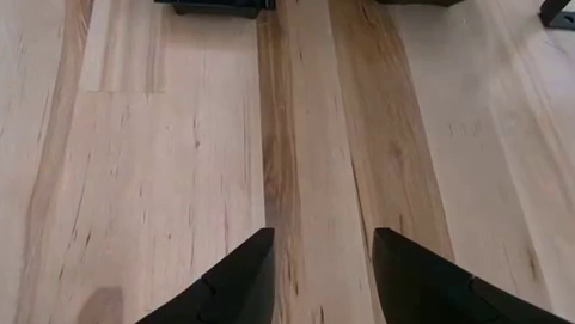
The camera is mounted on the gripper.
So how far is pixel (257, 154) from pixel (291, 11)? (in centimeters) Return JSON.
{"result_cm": 9.7}
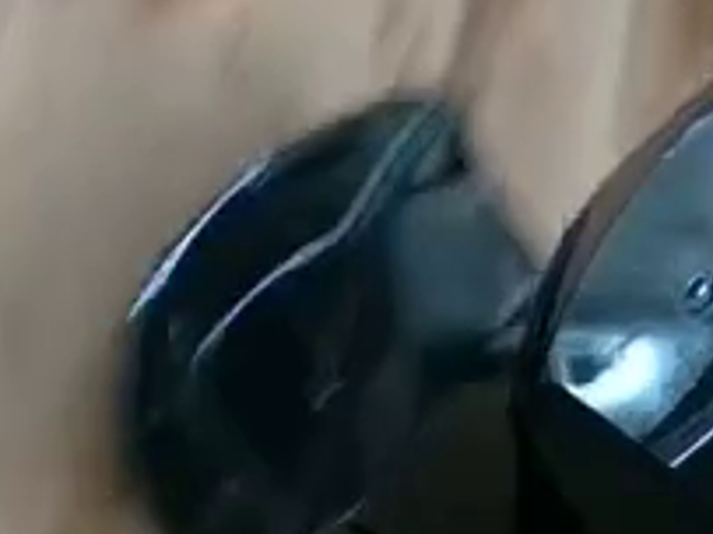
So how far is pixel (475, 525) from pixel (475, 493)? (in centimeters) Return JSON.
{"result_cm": 0.5}
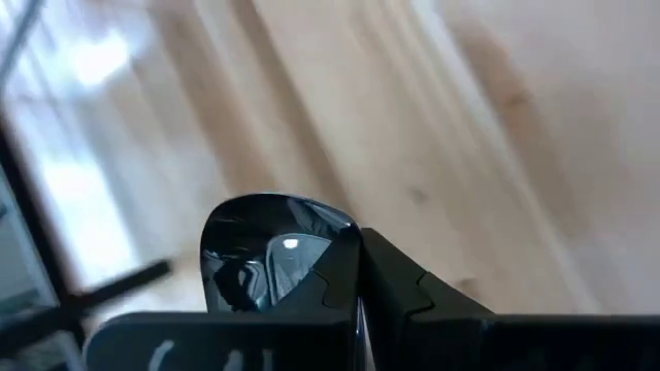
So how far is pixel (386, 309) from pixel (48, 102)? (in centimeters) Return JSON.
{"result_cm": 43.8}
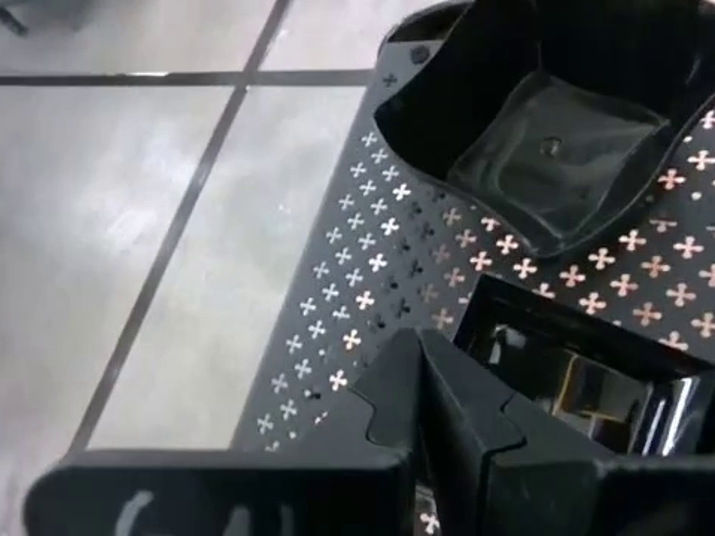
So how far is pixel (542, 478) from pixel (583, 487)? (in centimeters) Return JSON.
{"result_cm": 0.8}
